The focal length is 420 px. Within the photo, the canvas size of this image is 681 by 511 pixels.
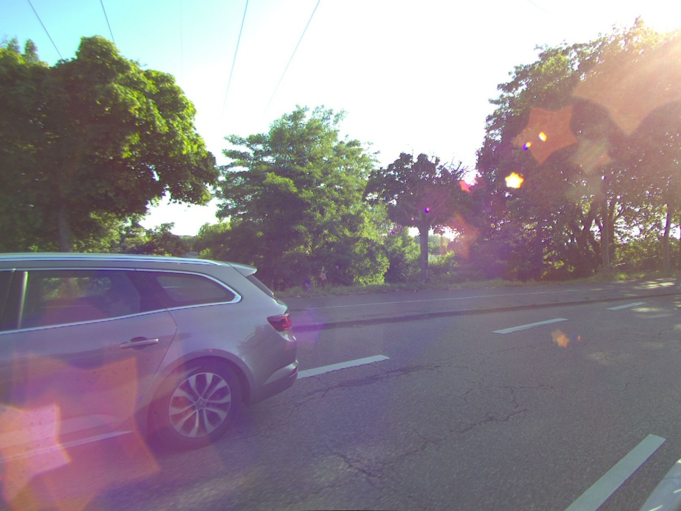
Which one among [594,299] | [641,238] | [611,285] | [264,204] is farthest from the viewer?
[641,238]

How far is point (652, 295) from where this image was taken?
1489 cm

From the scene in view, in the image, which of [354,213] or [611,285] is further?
[354,213]

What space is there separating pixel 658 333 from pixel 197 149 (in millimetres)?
10333

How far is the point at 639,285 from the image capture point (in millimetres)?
17456

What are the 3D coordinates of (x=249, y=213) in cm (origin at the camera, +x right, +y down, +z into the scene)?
(-580, -260, 2703)

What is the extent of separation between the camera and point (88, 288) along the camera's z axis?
2.96 meters

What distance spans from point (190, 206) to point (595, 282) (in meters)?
16.3

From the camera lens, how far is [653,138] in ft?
58.3

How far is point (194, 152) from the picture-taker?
9603 millimetres

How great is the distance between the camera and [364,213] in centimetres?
3341

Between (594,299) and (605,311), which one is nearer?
(605,311)

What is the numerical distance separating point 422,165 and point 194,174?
898 centimetres

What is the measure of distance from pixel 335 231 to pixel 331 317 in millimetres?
22121

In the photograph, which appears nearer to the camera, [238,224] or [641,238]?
[238,224]

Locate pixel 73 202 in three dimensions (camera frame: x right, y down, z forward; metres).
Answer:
(-5.73, -1.11, 9.24)

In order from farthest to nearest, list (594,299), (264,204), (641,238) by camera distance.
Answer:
(641,238) > (264,204) > (594,299)

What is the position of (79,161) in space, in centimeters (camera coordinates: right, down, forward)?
(-527, -183, 867)

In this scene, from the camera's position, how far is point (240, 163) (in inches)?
1101

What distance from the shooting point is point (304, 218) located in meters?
26.2

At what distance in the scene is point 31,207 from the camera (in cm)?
877

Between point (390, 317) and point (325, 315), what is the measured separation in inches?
56.9

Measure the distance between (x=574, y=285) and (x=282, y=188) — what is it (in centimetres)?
1577
